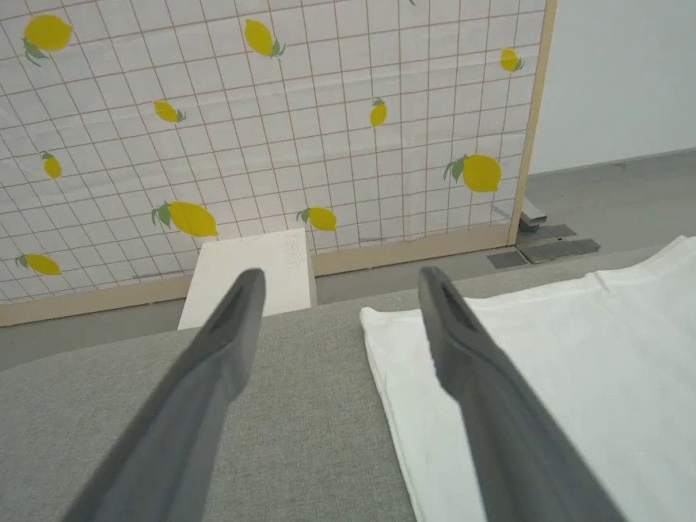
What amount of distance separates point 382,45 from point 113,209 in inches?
23.08

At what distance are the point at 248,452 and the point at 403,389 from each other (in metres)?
0.103

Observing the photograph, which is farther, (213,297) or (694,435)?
(213,297)

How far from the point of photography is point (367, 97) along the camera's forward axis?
68.5 cm

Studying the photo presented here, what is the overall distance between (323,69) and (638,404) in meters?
0.618

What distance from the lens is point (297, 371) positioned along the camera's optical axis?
276 mm

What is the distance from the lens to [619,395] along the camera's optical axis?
234 millimetres

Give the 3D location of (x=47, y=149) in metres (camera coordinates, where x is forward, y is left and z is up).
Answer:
(0.648, 0.534, 0.199)

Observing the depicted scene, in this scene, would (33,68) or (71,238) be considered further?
(71,238)

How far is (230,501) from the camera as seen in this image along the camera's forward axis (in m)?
0.209

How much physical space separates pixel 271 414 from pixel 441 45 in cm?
64.6

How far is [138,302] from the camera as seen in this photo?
89.1 cm

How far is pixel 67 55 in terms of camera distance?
56.9 centimetres

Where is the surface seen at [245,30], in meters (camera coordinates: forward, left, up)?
(0.593, 0.160, 0.363)

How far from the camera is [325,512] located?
200 mm

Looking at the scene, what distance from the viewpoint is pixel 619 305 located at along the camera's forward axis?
293 millimetres

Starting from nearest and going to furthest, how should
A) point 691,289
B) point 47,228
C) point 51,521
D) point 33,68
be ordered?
point 51,521, point 691,289, point 33,68, point 47,228

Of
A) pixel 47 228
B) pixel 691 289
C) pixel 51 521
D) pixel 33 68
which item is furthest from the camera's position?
pixel 47 228

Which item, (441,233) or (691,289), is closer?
(691,289)

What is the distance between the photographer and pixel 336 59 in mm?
642

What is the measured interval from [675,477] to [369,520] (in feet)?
0.503

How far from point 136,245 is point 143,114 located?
0.938 feet

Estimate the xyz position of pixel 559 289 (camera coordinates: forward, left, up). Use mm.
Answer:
(313, -165, -22)
